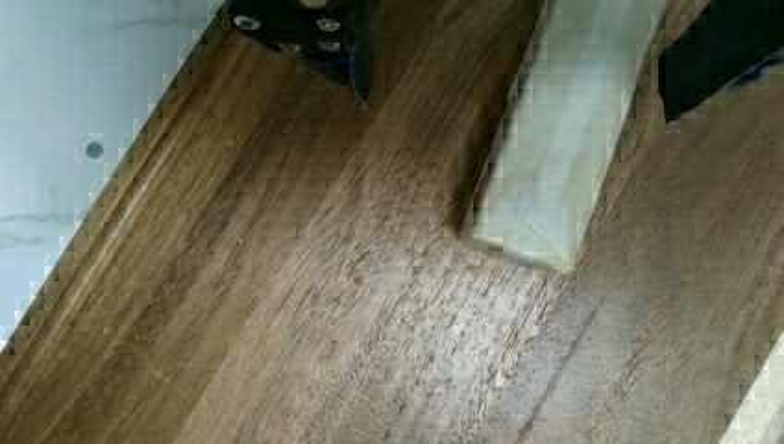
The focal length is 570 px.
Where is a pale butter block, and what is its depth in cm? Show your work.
Pixel: (564, 115)
Edge pixels: (509, 101), (615, 139)
Size in the image = √((615 - 509)² + (139 - 101)²) = 113 px
Physical size ≈ 3.4 cm
Depth = focal length × physical size / size in the image = 570 × 3.4 / 113 = 17.2 cm
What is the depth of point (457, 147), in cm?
20.3
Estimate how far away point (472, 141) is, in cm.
20.3
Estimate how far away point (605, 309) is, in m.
0.200
